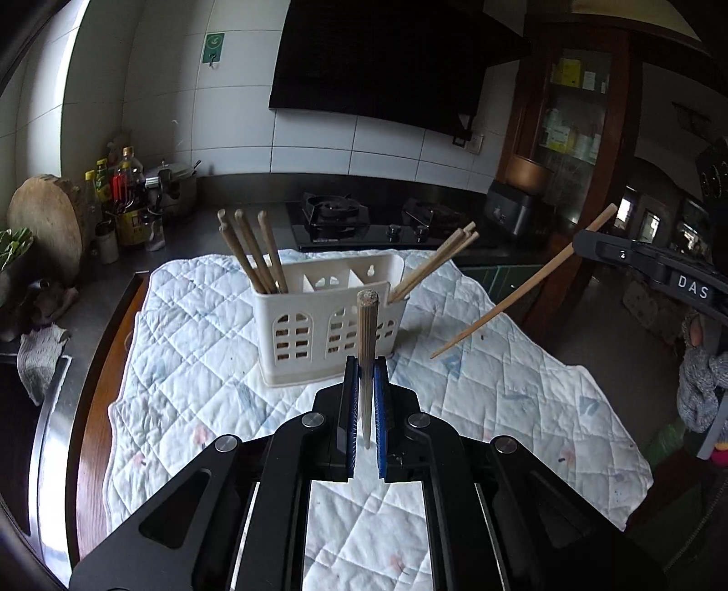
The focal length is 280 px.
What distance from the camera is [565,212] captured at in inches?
42.62

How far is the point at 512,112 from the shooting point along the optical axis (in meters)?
1.140

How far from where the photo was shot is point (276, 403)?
0.313 meters

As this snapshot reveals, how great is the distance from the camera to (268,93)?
0.807 meters

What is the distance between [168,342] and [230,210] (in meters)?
0.695

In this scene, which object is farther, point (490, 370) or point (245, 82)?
point (245, 82)

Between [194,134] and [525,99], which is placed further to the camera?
[525,99]

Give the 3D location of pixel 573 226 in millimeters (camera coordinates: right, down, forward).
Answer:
(982, -323, 1040)

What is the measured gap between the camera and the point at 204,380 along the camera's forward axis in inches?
12.35

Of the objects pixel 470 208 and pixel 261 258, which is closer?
pixel 261 258

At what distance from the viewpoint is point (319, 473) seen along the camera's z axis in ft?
0.209

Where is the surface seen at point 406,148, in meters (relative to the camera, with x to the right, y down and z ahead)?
(0.176, -0.650, 1.130)

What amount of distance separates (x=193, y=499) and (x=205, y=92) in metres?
1.173

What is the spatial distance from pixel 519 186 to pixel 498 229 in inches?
8.65

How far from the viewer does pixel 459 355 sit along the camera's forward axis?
1.434ft

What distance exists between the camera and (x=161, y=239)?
618 mm

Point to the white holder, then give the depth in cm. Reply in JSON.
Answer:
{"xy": [328, 318], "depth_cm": 30.3}

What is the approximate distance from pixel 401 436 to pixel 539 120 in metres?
1.604
